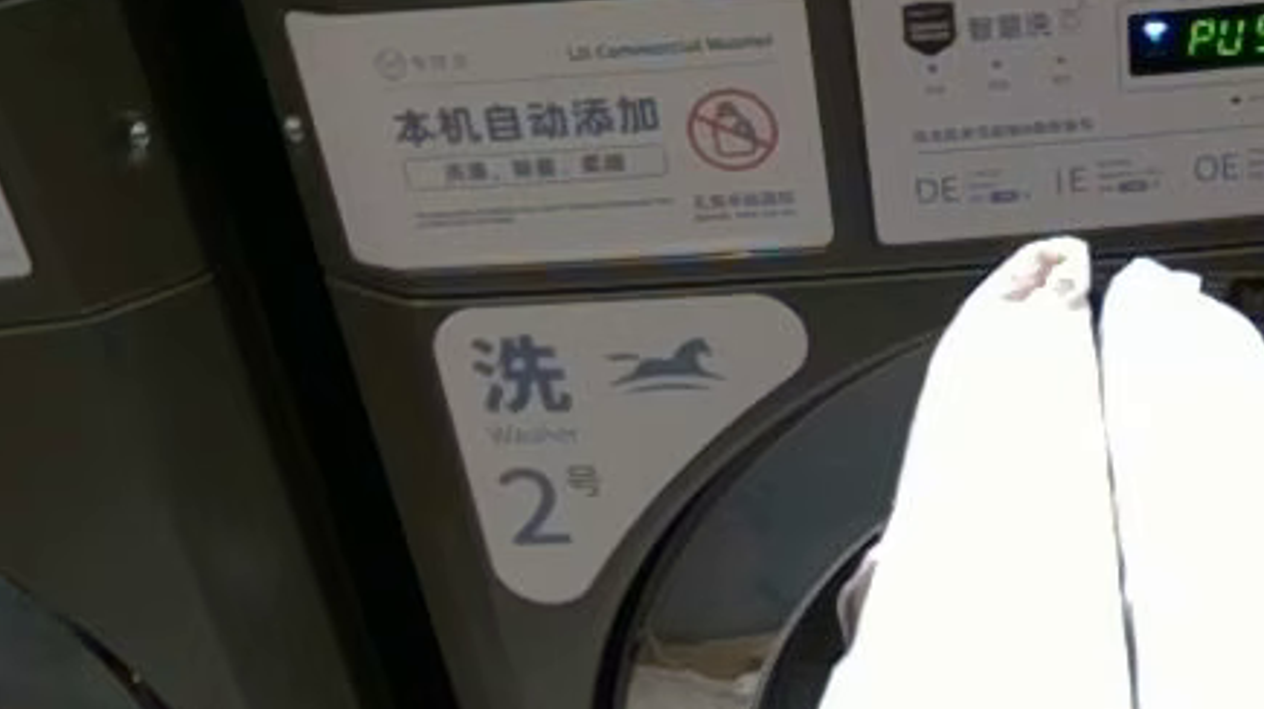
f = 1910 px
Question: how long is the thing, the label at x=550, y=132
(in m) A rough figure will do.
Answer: 0.19

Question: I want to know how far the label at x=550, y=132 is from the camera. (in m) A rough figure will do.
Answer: 0.71

